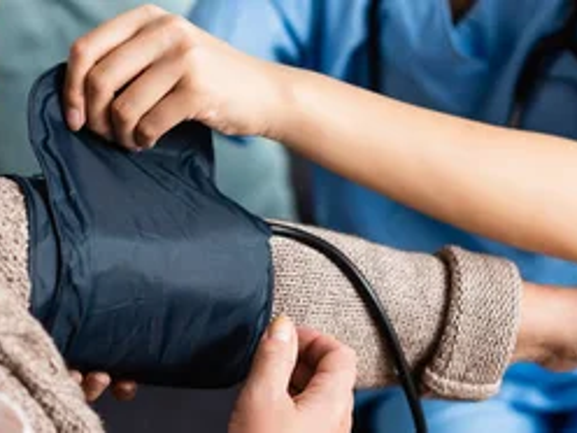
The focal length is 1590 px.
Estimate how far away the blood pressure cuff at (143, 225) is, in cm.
84.0
